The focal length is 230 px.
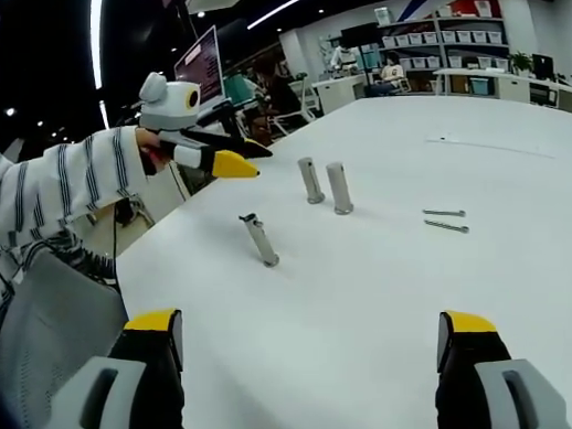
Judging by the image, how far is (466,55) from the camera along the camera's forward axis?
8.711 feet

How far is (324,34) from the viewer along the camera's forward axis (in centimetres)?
453.2

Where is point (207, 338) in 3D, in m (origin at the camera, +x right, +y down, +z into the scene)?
(-0.077, 0.119, 0.195)

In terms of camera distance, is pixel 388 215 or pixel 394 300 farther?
pixel 388 215

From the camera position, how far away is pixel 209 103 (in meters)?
0.631

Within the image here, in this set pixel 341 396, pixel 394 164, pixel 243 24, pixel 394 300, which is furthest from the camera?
pixel 243 24

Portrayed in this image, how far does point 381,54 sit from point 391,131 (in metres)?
5.110

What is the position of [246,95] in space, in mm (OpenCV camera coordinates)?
(-327, -964, 1711)

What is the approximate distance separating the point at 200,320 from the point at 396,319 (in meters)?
0.189

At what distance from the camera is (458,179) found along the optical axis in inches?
10.43

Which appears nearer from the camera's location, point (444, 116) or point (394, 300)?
point (394, 300)

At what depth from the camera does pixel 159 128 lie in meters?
0.242

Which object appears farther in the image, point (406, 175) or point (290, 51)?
point (290, 51)

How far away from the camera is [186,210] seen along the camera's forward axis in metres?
0.484

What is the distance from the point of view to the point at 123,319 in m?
0.263

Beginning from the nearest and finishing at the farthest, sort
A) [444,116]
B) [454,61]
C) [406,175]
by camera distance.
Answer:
[406,175] → [444,116] → [454,61]

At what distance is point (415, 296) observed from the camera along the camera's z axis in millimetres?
163

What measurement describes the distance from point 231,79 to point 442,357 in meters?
2.013

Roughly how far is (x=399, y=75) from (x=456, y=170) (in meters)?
4.109

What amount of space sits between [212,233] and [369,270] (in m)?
0.251

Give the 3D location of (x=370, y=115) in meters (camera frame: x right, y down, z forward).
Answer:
(0.274, -0.326, 0.684)

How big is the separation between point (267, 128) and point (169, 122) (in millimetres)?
2118

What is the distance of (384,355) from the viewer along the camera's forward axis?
0.438 feet
